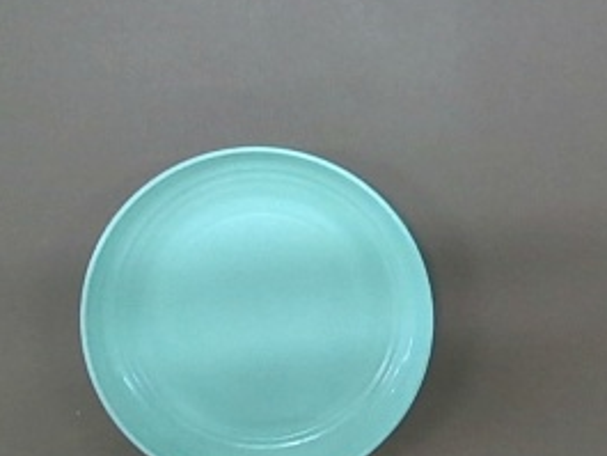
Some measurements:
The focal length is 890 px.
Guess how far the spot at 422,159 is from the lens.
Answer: 0.519 m
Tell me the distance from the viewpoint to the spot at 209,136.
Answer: 0.522 m
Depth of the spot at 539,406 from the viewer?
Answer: 0.536 m
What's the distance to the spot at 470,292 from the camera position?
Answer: 0.528 m
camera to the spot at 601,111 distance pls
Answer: 0.510 m
